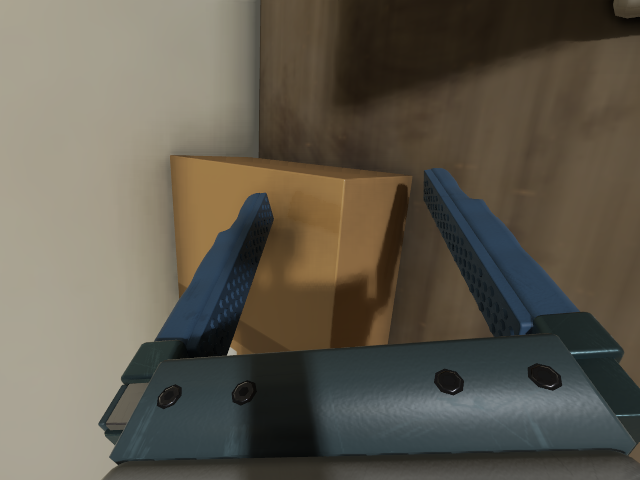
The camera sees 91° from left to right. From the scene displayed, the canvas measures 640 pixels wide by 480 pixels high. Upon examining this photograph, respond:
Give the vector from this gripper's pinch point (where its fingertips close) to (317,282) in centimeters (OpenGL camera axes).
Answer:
(-1.4, -4.7, -0.5)

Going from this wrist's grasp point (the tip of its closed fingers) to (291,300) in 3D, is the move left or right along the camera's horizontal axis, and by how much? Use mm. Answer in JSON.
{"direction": "left", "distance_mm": 30}

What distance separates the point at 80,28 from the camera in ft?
0.626

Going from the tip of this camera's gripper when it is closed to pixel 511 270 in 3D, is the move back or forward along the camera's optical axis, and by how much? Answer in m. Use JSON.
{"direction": "back", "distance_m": 0.080}

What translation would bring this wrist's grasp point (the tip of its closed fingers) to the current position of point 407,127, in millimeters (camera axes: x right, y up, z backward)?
(44, 50, -39)

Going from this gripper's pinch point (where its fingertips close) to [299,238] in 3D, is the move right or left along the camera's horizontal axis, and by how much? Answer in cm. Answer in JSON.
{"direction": "left", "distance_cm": 2.4}

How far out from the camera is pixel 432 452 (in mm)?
46

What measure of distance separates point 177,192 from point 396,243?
17.5 centimetres

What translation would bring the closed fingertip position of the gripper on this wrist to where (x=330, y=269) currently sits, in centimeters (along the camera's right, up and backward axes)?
(-0.7, -3.9, 0.2)

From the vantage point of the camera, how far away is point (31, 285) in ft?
0.658

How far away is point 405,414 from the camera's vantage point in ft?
0.166

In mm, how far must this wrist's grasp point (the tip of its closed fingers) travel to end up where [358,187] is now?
10

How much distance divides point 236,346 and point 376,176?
16.1cm

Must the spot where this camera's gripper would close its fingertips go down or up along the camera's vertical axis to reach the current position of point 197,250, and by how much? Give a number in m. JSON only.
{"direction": "down", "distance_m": 0.032}

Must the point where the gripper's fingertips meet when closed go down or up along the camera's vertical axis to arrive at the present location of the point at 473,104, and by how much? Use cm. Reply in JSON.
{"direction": "up", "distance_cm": 5.4}

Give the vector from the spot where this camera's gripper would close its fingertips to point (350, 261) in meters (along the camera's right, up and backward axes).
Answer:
(0.004, -0.035, -0.004)

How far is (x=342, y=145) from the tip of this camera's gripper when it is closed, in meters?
0.088

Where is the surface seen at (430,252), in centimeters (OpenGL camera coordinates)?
(7.4, -0.8, -21.1)

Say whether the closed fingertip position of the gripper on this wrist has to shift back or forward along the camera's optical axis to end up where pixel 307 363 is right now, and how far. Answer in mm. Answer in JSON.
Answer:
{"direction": "back", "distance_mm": 105}

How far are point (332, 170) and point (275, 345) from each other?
0.120 m
